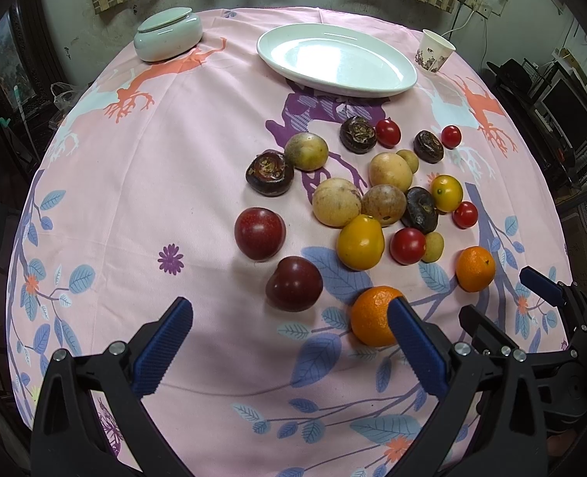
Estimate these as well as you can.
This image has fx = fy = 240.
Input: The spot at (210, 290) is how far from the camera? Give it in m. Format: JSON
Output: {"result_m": 0.181}
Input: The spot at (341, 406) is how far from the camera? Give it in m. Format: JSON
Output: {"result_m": 0.152}
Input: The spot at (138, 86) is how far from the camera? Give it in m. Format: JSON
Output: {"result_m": 0.266}
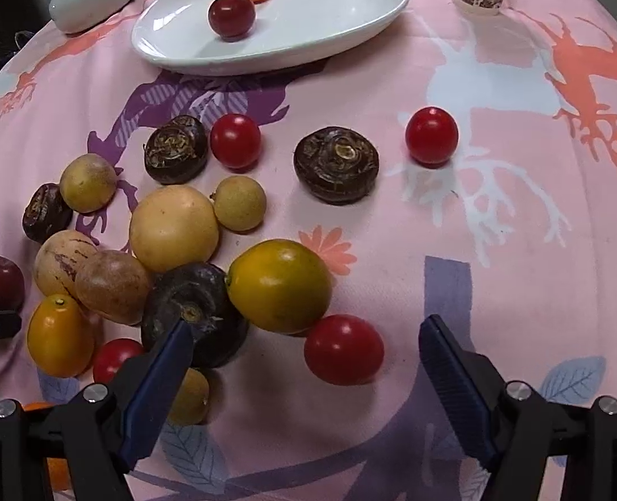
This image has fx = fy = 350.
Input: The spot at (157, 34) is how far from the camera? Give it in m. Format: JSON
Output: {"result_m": 0.264}
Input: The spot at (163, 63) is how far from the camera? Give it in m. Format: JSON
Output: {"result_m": 0.208}
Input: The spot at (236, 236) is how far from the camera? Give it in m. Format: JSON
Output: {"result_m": 0.179}
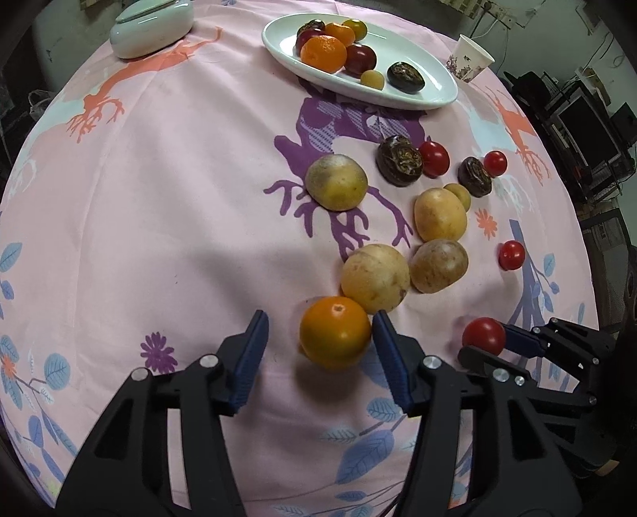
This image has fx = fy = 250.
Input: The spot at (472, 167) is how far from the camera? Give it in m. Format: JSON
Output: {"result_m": 0.195}
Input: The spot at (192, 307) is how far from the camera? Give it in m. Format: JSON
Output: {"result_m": 0.131}
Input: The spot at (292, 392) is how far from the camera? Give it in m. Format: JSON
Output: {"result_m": 0.128}
